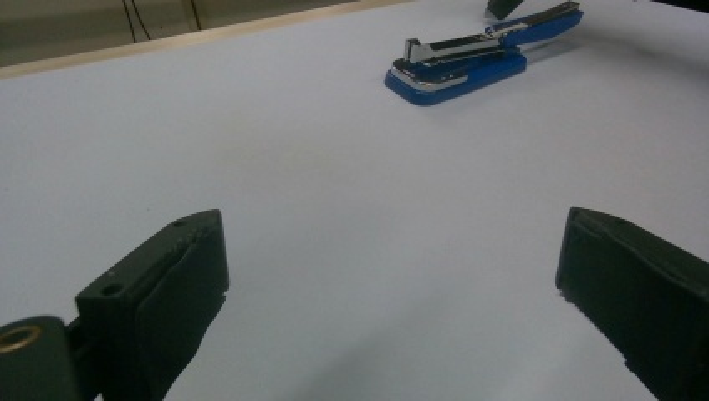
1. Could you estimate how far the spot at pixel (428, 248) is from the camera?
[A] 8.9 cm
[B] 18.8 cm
B
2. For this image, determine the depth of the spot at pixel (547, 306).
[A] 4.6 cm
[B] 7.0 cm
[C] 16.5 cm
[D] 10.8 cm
C
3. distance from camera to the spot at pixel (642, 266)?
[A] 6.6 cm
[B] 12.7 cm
A
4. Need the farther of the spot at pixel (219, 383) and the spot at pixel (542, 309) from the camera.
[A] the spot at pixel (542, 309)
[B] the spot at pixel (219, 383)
A
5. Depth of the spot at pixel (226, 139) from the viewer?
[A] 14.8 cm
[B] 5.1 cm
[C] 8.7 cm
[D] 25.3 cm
D
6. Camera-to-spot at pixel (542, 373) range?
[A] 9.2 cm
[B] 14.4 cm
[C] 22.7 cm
B
